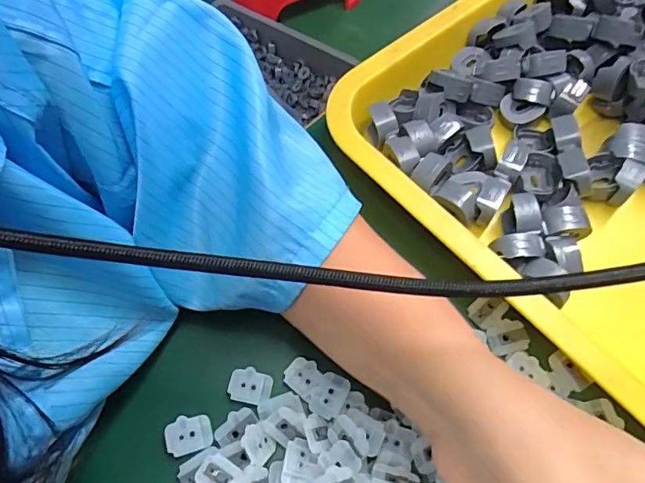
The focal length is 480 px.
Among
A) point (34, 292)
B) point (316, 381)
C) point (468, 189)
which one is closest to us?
point (34, 292)

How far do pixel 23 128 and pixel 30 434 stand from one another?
110mm

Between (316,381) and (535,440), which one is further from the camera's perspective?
(316,381)

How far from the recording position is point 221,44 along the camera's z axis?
0.225 m

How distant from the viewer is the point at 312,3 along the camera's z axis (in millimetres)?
1508

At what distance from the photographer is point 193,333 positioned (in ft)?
0.863

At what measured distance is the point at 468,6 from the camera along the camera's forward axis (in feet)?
1.087

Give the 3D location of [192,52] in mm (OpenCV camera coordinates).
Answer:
(-60, -87, 221)

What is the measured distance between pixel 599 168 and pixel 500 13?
134mm

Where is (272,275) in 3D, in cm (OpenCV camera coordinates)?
(-1.4, 1.0, 14.0)

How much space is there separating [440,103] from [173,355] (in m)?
0.214

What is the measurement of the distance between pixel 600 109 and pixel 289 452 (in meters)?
0.289

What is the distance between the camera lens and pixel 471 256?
9.74 inches

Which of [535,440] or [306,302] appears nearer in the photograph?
[535,440]

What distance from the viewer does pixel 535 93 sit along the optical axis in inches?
11.95

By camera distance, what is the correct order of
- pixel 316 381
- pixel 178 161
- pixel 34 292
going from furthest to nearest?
pixel 316 381
pixel 178 161
pixel 34 292

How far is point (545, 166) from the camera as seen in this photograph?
0.957 feet

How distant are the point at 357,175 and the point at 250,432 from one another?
146 mm

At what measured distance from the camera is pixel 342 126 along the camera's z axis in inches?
11.29

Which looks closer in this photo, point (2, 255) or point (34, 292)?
point (2, 255)

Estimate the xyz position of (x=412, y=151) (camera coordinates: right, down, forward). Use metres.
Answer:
(0.054, -0.054, 0.289)

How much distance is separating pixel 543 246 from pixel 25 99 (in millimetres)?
248

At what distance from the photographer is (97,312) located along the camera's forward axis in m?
0.217
